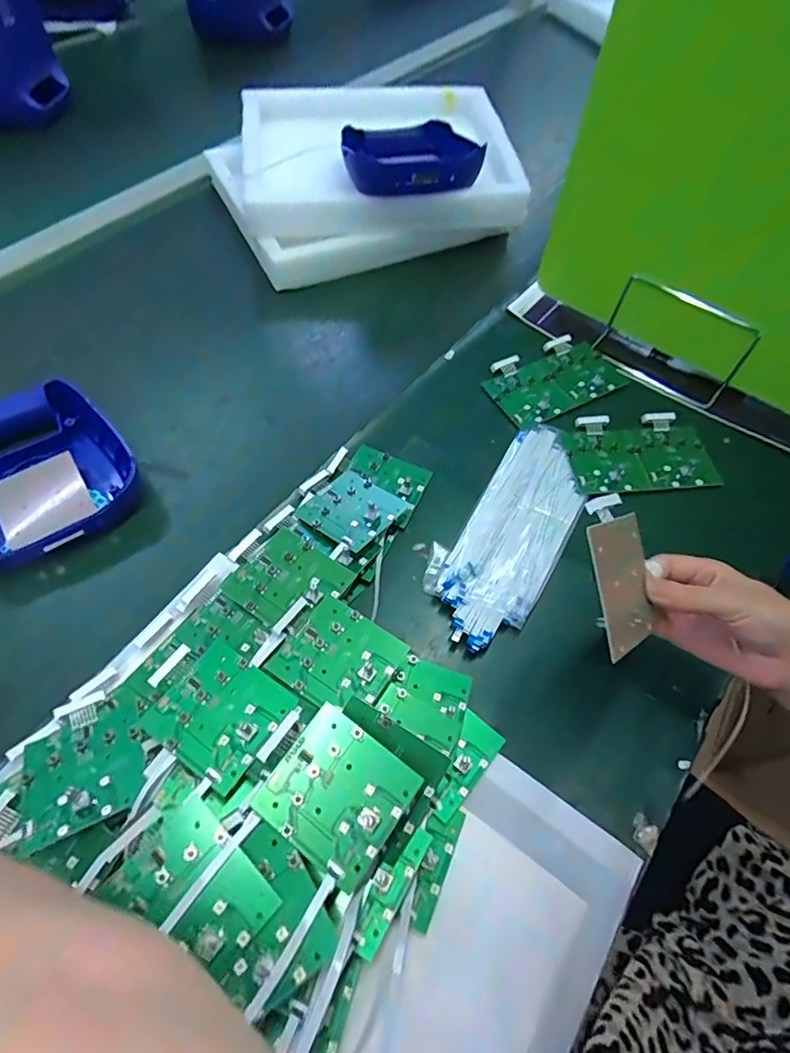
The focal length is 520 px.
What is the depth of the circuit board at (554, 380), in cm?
58.6
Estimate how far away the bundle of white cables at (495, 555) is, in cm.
48.3
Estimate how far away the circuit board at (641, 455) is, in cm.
53.8
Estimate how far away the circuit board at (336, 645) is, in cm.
39.0
